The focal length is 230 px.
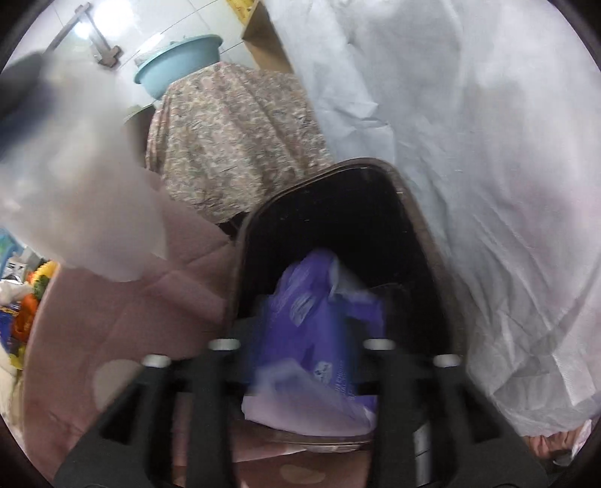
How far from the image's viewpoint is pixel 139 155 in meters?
0.551

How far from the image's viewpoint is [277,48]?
2.634 ft

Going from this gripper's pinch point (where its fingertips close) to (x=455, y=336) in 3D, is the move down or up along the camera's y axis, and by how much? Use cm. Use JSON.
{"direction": "down", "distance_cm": 2.4}

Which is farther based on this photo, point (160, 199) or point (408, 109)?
point (160, 199)

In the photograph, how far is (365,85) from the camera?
0.246m

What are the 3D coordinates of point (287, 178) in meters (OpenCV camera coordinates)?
(-0.051, -0.216, 0.771)

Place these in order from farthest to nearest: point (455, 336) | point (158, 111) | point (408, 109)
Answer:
point (158, 111)
point (408, 109)
point (455, 336)

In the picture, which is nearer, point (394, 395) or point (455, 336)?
point (394, 395)

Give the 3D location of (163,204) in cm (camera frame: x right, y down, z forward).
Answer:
(-16.7, -4.5, 24.0)

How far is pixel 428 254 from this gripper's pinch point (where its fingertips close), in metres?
0.106

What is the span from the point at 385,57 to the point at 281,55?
99.7cm

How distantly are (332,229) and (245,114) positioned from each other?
48.2cm

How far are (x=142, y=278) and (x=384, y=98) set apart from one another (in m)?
0.313

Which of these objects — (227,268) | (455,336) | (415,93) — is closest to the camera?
(455,336)

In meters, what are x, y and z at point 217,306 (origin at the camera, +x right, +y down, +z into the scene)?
(-0.091, 0.069, 0.231)

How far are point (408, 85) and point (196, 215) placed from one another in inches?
11.70

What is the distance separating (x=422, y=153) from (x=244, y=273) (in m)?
0.239

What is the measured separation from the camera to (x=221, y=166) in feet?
2.199

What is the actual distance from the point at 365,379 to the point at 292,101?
74.4 centimetres

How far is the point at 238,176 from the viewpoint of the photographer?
2.271 feet

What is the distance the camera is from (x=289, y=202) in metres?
0.323

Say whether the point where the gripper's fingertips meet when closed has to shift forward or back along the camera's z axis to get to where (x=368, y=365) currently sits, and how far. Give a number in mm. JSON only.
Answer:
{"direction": "back", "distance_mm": 59}

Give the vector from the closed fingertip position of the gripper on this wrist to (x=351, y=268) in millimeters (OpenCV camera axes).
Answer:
(94, 15, 303)

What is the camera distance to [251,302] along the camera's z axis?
0.256 meters

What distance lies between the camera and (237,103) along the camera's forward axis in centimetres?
57.0

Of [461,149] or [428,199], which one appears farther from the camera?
[428,199]

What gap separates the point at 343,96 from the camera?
0.295m
